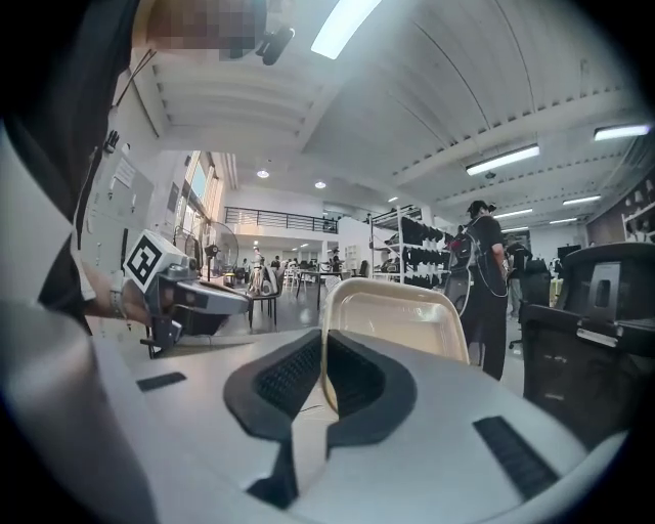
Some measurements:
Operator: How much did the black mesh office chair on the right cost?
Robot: The photo doesn't show what the chair cost.
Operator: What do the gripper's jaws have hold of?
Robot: A pale, shallow tray.
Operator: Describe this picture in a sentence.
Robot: A wide-angle view from a gripper shows a pale rectangular tray between black jaws, with a large bright workspace behind it where people, chairs, tables and shelves can be seen.
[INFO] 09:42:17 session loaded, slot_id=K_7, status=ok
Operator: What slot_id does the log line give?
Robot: The slot_id is K_7.
Operator: what depth is the point near 398,317 at
In centimeters, please.
Robot: 14cm
